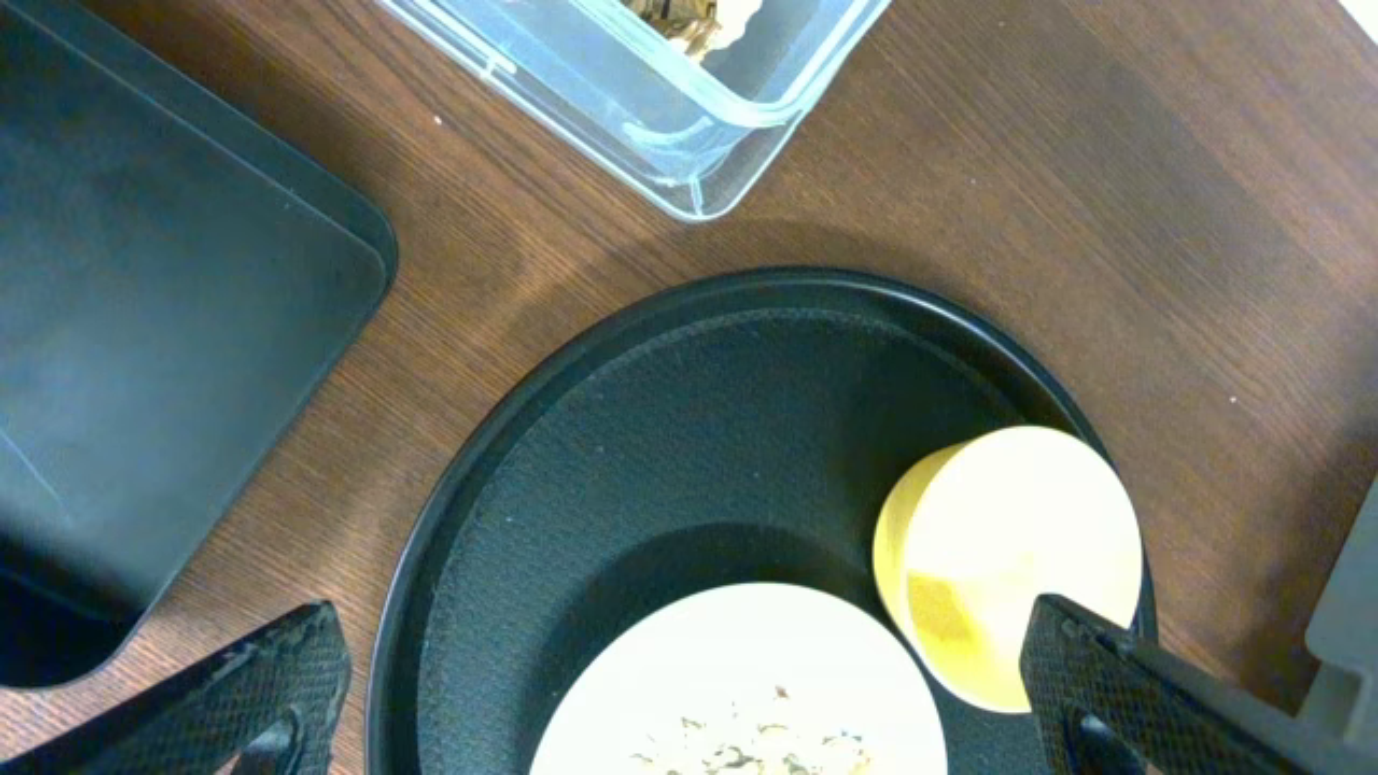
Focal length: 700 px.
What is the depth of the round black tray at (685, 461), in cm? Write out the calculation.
Actual span ≈ 30.1 cm
Opposite edges: (382, 622), (1023, 352)
Span in the image = √((1023 − 382)² + (622 − 352)²) = 696 px
Distance = focal length × actual span / span in the image = 700 × 30.1 / 696 = 30.3 cm
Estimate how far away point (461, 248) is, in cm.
28.8
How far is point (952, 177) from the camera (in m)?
0.352
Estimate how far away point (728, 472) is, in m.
0.312
